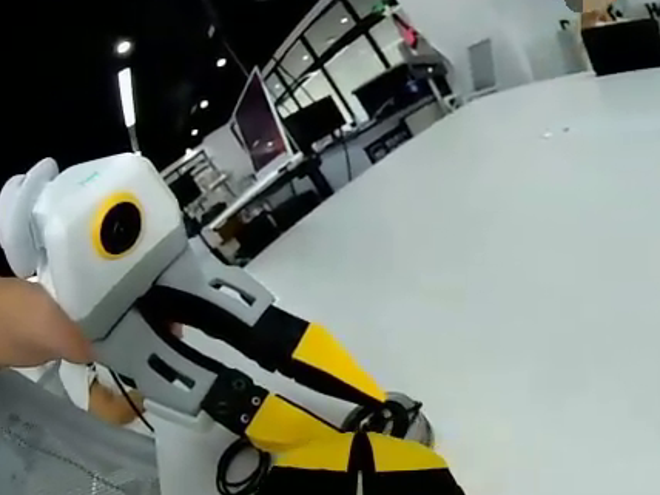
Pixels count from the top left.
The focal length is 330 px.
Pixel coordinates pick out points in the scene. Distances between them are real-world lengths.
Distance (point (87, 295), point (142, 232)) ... 3.5cm.
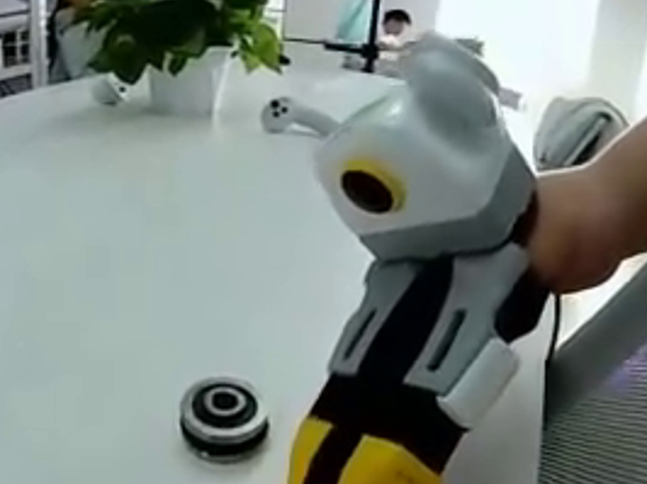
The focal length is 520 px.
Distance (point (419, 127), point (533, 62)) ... 528.5cm.
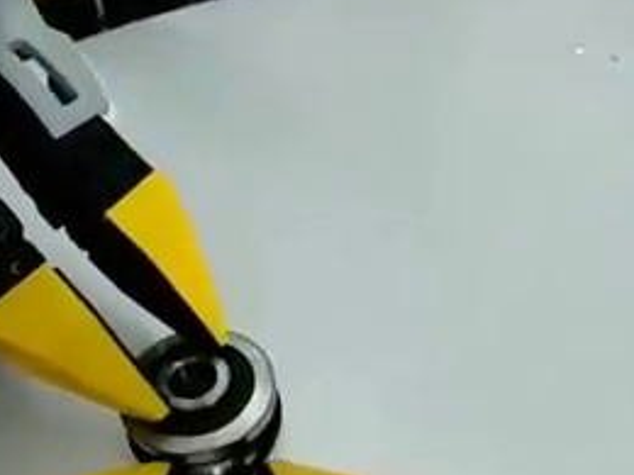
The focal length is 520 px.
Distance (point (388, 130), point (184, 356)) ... 19.0cm.
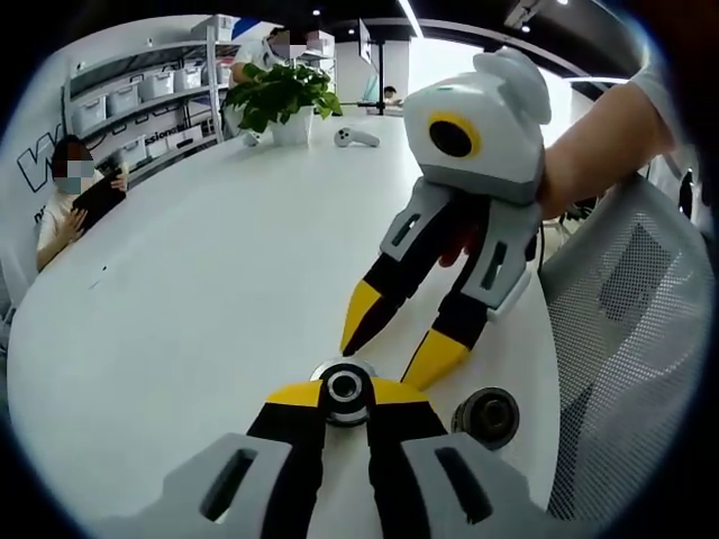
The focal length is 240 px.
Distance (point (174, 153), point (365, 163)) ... 197.5cm.
